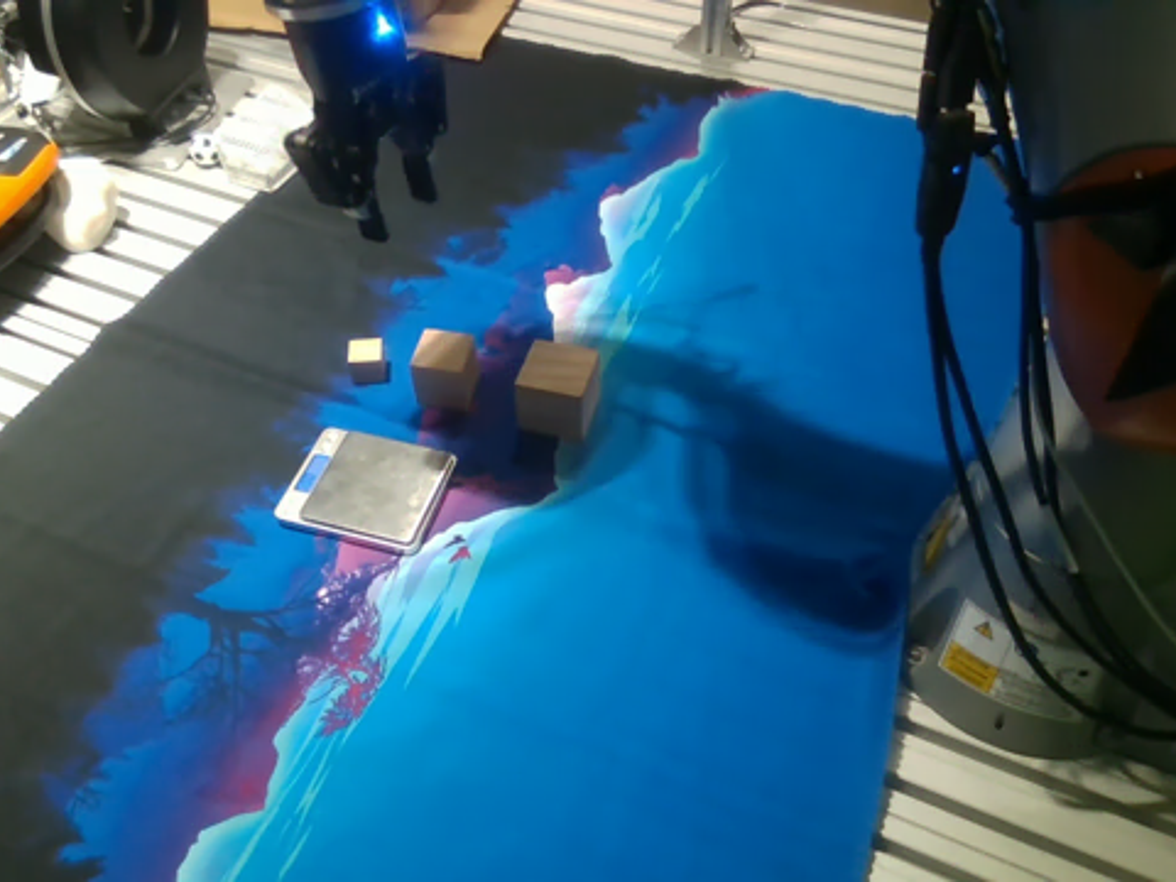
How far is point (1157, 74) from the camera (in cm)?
44.4
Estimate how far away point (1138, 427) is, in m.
0.498
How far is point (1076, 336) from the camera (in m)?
0.502
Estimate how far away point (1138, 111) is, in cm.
45.3
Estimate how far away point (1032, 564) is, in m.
0.665
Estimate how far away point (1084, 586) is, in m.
0.649
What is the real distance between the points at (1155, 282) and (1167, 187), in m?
0.039
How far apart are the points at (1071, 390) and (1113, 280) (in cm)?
5.8
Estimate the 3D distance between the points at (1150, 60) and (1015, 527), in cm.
30.7
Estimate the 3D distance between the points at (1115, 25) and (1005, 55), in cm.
6.2
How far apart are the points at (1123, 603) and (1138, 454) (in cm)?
17.7
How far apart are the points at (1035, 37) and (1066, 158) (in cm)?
5.2
